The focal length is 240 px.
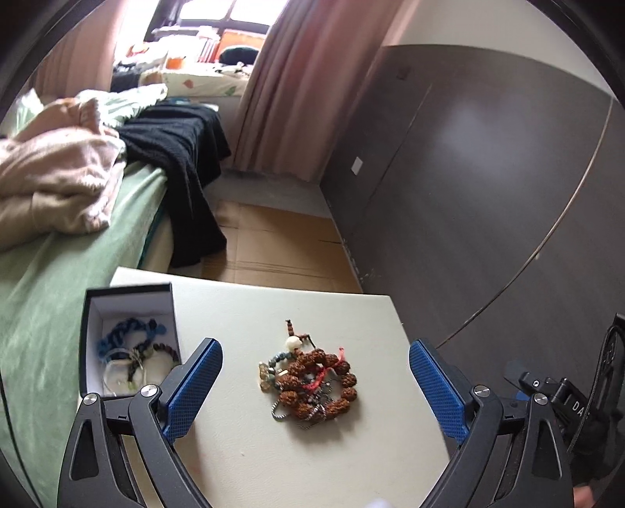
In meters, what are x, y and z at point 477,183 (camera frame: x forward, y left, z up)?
(0.547, -0.473, 0.255)

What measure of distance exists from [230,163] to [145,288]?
4.577 ft

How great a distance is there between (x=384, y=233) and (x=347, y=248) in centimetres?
29.5

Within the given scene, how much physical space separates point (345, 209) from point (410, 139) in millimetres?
548

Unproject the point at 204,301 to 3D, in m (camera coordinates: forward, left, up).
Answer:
(0.276, 0.136, -0.038)

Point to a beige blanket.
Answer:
[55,184]

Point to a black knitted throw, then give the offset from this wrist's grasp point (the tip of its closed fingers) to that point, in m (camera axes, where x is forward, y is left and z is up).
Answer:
(180, 156), offset (0.389, 0.360, 0.343)

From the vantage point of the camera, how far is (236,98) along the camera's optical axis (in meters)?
1.121

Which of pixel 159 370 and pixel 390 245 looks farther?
pixel 390 245

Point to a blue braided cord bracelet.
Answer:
(125, 332)

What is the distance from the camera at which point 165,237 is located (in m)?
0.568

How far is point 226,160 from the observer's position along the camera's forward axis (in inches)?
52.16

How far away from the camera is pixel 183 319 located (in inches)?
9.75

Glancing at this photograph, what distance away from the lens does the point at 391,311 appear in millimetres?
375

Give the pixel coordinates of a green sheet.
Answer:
(47, 281)

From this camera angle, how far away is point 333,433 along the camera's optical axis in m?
0.216

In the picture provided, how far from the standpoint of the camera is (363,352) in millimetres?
304

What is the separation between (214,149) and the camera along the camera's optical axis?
88.2cm

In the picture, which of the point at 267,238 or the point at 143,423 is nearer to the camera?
the point at 143,423

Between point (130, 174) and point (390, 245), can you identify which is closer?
point (130, 174)

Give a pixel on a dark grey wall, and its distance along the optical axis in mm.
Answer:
[469,176], 575 mm

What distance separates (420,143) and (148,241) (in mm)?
963

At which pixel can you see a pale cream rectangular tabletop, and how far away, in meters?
(242, 461), 0.166 meters
